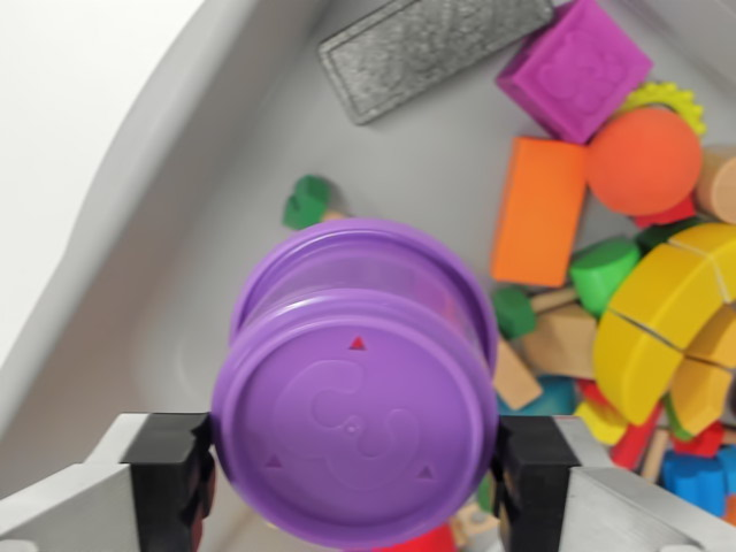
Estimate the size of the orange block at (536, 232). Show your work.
Real size ≈ 9.0 cm
Edge pixels: (526, 283), (554, 142)
Apparent size = √((554 − 526)² + (283 − 142)²) = 144 px
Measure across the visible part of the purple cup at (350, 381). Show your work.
Real size ≈ 5.0 cm
Edge pixels: (230, 351), (497, 418)
Apparent size = √((497 − 230)² + (418 − 351)²) = 275 px
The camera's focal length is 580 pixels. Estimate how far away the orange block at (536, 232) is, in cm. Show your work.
Distance = focal length × real size ÷ apparent size = 580 × 9.0 ÷ 144 = 36.2 cm
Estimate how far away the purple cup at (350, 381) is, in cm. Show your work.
Distance = focal length × real size ÷ apparent size = 580 × 5.0 ÷ 275 = 10.5 cm
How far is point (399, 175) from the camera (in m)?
0.379
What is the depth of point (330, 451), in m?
0.110
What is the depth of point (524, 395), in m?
0.382
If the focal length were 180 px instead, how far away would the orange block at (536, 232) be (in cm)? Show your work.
Distance = focal length × real size ÷ apparent size = 180 × 9.0 ÷ 144 = 11.2 cm
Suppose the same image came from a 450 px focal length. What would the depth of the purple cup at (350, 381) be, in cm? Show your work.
Distance = focal length × real size ÷ apparent size = 450 × 5.0 ÷ 275 = 8.2 cm
